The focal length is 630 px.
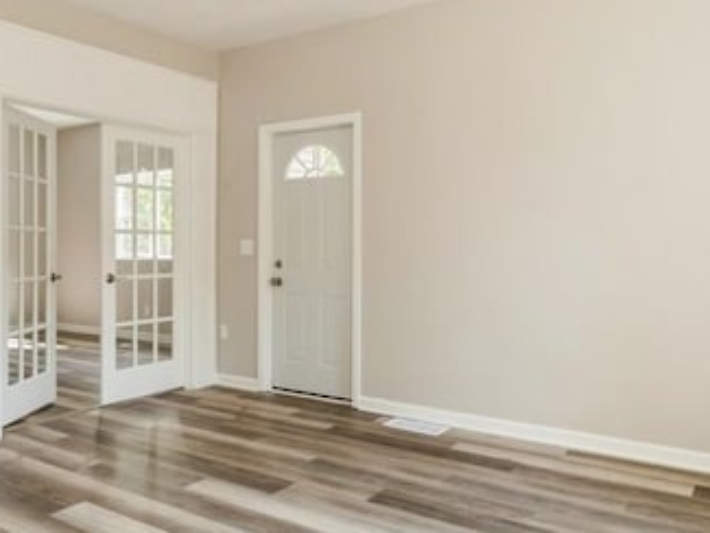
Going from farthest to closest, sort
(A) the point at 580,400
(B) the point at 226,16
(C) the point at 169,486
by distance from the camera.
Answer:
(B) the point at 226,16 → (A) the point at 580,400 → (C) the point at 169,486

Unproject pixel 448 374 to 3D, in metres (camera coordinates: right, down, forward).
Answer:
(0.60, 0.69, 4.09)

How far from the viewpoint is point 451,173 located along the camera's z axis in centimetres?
403

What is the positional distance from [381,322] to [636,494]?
6.17 feet

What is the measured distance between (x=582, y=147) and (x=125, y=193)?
317 cm

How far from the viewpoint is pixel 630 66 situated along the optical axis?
3.43 m

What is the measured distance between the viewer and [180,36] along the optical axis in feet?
15.3

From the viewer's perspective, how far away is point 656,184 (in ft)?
11.1

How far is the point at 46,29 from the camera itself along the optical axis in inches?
152

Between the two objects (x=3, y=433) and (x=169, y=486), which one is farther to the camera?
(x=3, y=433)

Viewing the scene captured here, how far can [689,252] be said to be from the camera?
3.31 metres

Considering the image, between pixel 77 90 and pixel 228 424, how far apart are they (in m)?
2.38

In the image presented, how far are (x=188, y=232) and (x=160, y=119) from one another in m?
0.91

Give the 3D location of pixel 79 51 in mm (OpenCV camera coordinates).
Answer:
(-1809, -1413, 4050)

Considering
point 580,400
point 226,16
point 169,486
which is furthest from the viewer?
point 226,16

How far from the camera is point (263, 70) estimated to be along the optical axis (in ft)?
15.9

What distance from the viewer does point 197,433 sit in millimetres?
3872

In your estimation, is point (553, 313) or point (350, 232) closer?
point (553, 313)

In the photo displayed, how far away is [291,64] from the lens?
471cm

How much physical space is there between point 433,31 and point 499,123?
2.54 feet

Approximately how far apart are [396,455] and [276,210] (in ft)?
7.17

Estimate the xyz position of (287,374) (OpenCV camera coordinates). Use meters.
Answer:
(-0.53, 0.84, 4.92)
